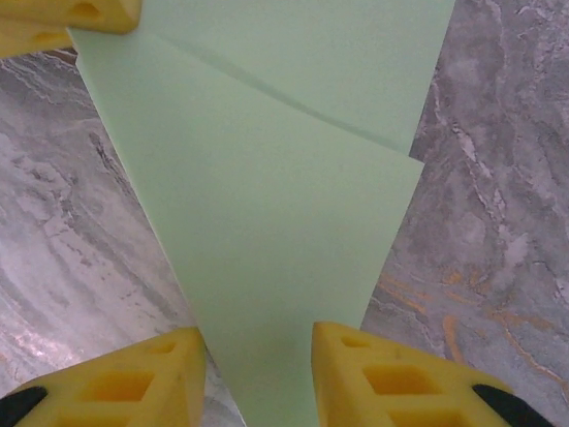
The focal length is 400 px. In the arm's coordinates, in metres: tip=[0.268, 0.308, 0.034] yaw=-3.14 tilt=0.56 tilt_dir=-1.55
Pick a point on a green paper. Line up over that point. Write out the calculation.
Green paper: at (263, 202)
Going straight down, the gripper lands at: (260, 331)
Gap right in the picture ≈ 0.002 m
Gap up in the picture ≈ 0.034 m
Picture right, in the arm's axes = (cos(yaw), sin(yaw)) = (cos(-3.14), sin(-3.14)) = (-1.000, -0.002)
Picture up, in the arm's axes = (-sin(yaw), cos(yaw)) = (0.002, -1.000)
Move = gap right × picture right + gap up × picture up = 0.002 × (-1.000, -0.002) + 0.034 × (0.002, -1.000) = (-0.002, -0.034) m
Goal = tip + move = (0.268, 0.308) + (-0.002, -0.034) = (0.266, 0.274) m
Length of the move = √((-0.002)² + (-0.034)²) = 0.034 m
Already lined up (within 0.02 m)? 0.034 ≥ 0.02, so no
